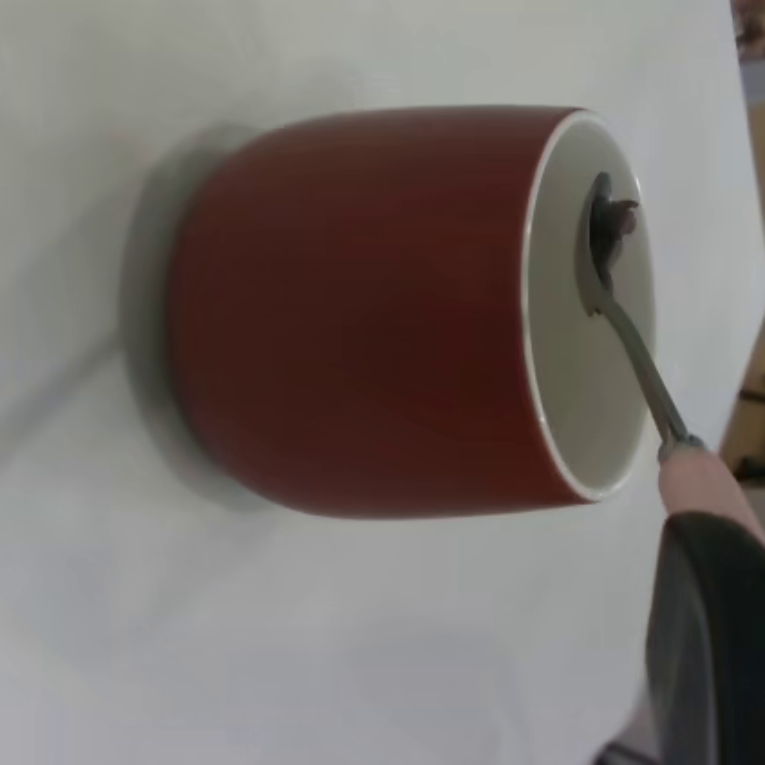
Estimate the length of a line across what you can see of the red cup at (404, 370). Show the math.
Physical size ≈ 8.7 cm
Edge pixels: (398, 110), (408, 515)
Apparent size = sqrt((408 - 398)^2 + (515 - 110)^2) = 405 px
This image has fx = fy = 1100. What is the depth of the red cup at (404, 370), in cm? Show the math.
Depth = focal length * physical size / apparent size = 1100 * 8.7 / 405 = 23.6 cm
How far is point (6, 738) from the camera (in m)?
0.215
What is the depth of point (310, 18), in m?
0.314
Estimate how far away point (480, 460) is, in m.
0.215
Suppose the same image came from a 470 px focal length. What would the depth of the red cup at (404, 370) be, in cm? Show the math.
Depth = focal length * physical size / apparent size = 470 * 8.7 / 405 = 10.1 cm
